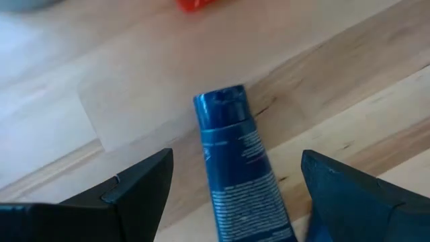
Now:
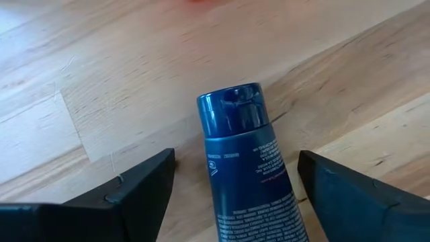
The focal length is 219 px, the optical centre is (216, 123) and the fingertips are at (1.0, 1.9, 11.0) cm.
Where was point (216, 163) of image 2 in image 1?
[209, 149]
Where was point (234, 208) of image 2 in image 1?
[225, 185]
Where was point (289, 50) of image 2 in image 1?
[270, 54]
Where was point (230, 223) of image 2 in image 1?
[222, 197]
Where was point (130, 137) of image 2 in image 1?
[139, 130]
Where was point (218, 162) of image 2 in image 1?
[211, 149]
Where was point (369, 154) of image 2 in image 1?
[337, 140]
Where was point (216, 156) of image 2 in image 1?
[209, 145]
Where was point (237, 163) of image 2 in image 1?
[226, 149]
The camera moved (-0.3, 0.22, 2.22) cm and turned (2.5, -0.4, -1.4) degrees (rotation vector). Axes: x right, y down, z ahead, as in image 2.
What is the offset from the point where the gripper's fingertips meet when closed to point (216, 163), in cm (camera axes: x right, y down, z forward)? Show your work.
Match in image 1: (209, 149)
Lens distortion: small
With the camera's turn undone = (209, 149) rotated by (-2.5, 0.4, 1.4) degrees = (210, 159)
Shift in x = 210 − 216 = -6 px, too small to triangulate
Depth ≈ 9.1 cm
Right of the camera = (x − centre x) × depth ÷ focal length = (216 − 216) × 9.1 ÷ 219 = 0.0 cm
Down from the camera = (y − centre y) × depth ÷ focal length = (163 − 123) × 9.1 ÷ 219 = 1.7 cm
From the fingertips = (right, down, depth) − fingertips = (0.0, 1.7, 9.1) − (1.0, 1.9, 11.0) = (-1.0, -0.2, -1.9) cm
If I closed now, would that point be between the fingertips? yes
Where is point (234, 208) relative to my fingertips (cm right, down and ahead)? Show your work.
Match in image 1: (225, 185)
Lens distortion: small
With the camera's turn undone = (225, 185) rotated by (-2.5, 0.4, 1.4) degrees = (225, 196)
Shift in y = 196 − 208 = -12 px
Pixels from centre = 196 − 123 = 73 px
Depth = (focal length × move down − pixels from centre × move ahead) ÷ shift = (219 × 0.22 − 73 × 2.22) ÷ (-12) = (48.18 − 162.06) ÷ (-12) = -113.88 ÷ (-12) = 9.5 cm
Right of the camera = (x − centre x) × depth ÷ focal length = (234 − 216) × 9.5 ÷ 219 = 0.8 cm
Down from the camera = (y − centre y) × depth ÷ focal length = (208 − 123) × 9.5 ÷ 219 = 3.7 cm
From the fingertips = (right, down, depth) − fingertips = (0.8, 3.7, 9.5) − (1.0, 1.9, 11.0) = (-0.2, 1.8, -1.5) cm
If I closed now, would that point be between the fingertips? maybe
